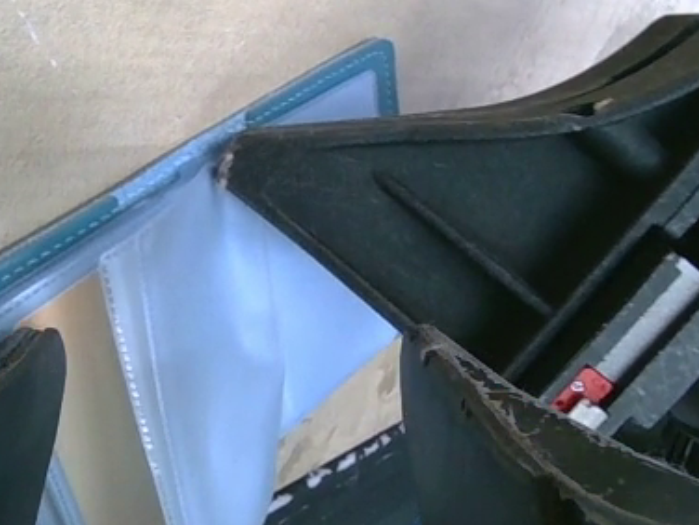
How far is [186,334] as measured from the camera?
18.3 centimetres

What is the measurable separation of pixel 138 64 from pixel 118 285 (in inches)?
1.82

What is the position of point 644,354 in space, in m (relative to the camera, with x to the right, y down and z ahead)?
(0.059, 0.018, 0.171)

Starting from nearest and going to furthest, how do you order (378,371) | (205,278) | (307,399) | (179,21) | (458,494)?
(458,494), (179,21), (205,278), (307,399), (378,371)

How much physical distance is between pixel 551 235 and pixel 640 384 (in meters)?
0.04

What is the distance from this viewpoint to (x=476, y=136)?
0.577 feet

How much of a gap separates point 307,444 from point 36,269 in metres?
0.14

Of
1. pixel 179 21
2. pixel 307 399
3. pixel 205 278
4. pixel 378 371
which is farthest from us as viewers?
pixel 378 371

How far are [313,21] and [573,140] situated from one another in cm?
7.2

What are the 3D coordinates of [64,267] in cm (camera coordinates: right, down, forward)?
(-5.9, 0.1, 16.0)

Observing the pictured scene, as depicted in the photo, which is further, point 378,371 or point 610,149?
point 378,371

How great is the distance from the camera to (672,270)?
16.7 centimetres

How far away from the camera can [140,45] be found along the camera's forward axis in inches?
6.25

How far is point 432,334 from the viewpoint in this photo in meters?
0.14

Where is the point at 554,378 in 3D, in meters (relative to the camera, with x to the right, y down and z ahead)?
(0.041, 0.023, 0.170)

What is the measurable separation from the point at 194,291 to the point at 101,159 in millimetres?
39

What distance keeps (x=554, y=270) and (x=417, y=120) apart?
0.04 metres

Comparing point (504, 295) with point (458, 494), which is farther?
point (504, 295)

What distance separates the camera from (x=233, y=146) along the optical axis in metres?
0.18

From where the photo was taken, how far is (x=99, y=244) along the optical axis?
164 mm

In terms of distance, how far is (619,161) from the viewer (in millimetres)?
176

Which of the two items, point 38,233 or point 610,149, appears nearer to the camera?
point 38,233

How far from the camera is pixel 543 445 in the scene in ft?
0.30
